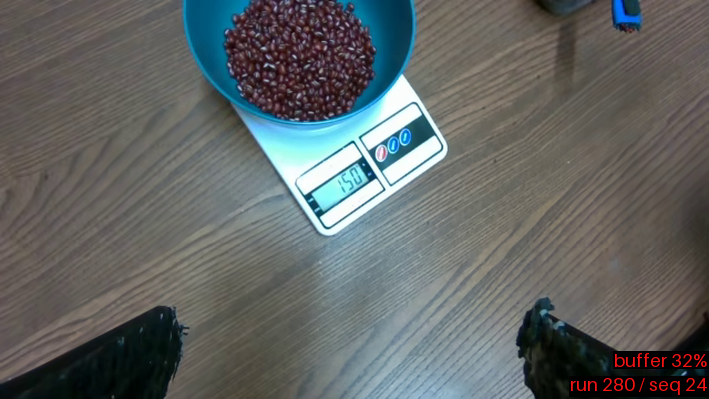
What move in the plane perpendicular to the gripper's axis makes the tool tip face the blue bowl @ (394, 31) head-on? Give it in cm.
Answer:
3.2 cm to the right, 6.7 cm up
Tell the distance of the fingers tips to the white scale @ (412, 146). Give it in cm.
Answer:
27.2 cm
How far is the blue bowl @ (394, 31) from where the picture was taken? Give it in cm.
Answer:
29.6 cm
